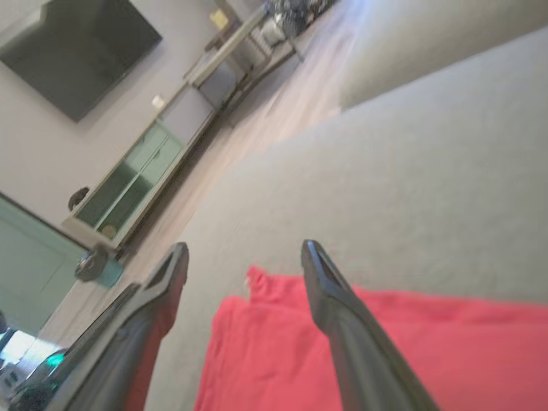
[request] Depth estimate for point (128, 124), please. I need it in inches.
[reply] Relative to the camera, point (128, 124) sits at a depth of 90.1 inches.
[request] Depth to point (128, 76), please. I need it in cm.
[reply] Point (128, 76) appears at a camera distance of 233.9 centimetres.
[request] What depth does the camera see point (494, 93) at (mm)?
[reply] The camera is separated from point (494, 93) by 234 millimetres.
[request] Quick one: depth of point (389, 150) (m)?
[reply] Point (389, 150) has a depth from the camera of 0.267 metres.
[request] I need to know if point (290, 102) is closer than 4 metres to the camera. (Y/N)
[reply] Y
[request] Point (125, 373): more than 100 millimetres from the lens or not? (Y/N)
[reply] N
